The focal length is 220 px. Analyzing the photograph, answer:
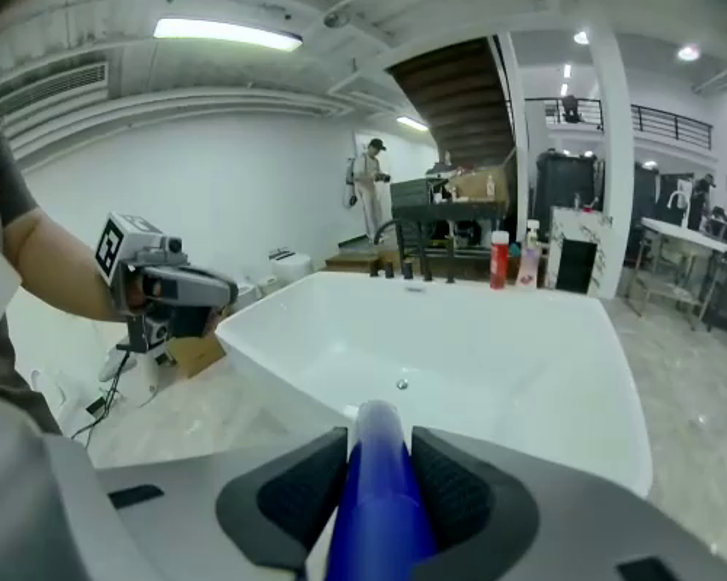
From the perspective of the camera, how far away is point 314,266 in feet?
11.540

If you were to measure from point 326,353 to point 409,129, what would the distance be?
6043 millimetres

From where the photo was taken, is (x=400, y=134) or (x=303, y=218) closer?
(x=303, y=218)

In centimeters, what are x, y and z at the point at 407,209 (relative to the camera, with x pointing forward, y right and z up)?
(205.5, 41.5, 77.9)

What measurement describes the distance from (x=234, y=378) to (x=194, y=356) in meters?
0.498

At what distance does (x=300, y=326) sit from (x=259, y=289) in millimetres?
1300

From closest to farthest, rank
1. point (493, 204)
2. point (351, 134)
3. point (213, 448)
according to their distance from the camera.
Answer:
1. point (213, 448)
2. point (493, 204)
3. point (351, 134)

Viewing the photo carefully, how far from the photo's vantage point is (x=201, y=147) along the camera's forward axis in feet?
6.775

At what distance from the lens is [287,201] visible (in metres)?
3.028

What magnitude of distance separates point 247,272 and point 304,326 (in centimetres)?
187.5

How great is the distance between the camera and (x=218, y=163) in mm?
2257

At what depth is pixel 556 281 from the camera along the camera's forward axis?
1.413 m

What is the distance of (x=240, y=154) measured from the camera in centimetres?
243.0

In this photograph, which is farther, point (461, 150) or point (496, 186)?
point (461, 150)

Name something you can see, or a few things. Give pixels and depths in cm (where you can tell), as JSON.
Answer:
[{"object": "tub", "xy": [490, 372], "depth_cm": 79.3}, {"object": "bottle", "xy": [371, 530]}]

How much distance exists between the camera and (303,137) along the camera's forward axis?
3043mm

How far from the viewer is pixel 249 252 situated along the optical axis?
2.704 metres

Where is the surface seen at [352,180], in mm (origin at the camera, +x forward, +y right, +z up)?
(3582, -193, 1850)
